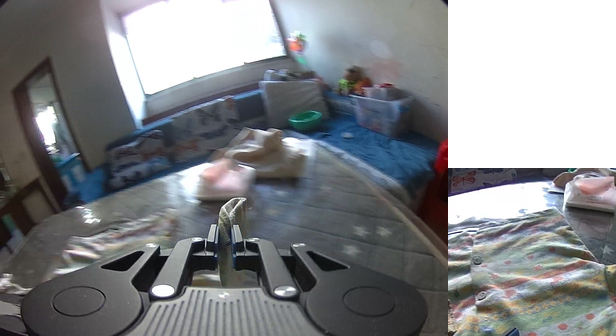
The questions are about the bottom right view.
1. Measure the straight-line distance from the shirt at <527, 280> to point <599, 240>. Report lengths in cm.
about 16.3 centimetres
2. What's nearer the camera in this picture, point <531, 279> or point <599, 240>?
point <531, 279>
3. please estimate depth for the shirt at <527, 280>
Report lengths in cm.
about 24.8 centimetres
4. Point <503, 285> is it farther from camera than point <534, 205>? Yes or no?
no
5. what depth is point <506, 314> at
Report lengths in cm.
about 20.3 centimetres
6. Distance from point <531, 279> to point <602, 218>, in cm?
about 24.7 centimetres
